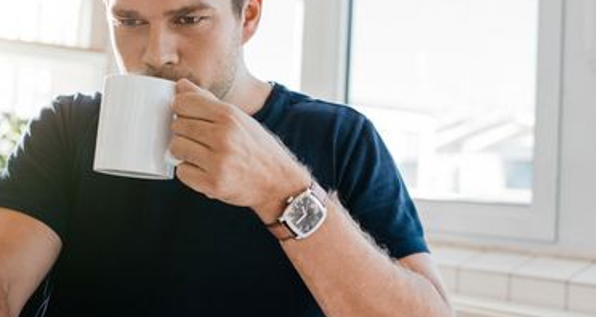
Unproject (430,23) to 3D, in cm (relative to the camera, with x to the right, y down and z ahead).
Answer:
(37, -38, 228)

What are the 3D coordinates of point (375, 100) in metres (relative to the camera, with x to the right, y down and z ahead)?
(0.23, -0.17, 2.45)

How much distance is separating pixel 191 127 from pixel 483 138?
4.75ft

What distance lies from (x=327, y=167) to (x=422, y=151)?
1203mm

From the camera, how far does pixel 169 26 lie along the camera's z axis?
1.07 meters

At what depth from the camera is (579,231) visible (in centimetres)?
188

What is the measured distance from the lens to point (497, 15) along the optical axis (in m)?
2.10

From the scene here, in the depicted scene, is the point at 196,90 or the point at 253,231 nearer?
the point at 196,90

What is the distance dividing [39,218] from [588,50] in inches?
50.6

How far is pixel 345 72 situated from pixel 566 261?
3.12 feet

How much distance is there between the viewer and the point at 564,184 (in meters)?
1.91

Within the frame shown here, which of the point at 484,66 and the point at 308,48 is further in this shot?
the point at 308,48

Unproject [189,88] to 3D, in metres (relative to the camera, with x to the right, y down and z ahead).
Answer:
(-0.10, -0.07, 0.81)

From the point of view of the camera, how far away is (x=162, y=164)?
80 cm

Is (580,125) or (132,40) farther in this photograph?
(580,125)

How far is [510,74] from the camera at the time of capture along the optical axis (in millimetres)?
2056

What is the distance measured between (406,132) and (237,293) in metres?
1.35

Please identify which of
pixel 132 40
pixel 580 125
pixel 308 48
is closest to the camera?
pixel 132 40

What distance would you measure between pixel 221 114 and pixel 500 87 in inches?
56.0

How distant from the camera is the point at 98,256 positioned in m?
1.13

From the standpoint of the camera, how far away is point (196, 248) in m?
1.08

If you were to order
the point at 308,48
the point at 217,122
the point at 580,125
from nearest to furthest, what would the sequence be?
the point at 217,122 < the point at 580,125 < the point at 308,48

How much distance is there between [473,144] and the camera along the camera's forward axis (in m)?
2.14
